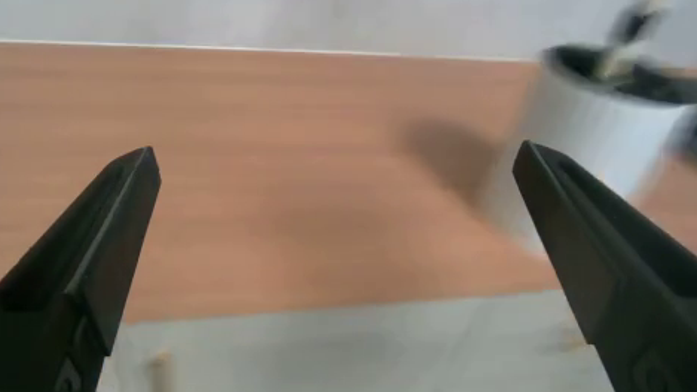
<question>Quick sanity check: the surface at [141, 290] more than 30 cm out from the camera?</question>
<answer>yes</answer>
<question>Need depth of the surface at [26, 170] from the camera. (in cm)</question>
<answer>It's roughly 51.9 cm from the lens.</answer>
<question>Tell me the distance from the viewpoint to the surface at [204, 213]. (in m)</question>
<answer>Around 0.517 m.</answer>
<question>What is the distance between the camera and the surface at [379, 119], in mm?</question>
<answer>About 757 mm from the camera.</answer>
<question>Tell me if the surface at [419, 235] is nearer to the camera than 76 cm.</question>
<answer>yes</answer>
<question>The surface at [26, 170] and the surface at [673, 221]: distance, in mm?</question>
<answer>Somewhere around 808 mm.</answer>
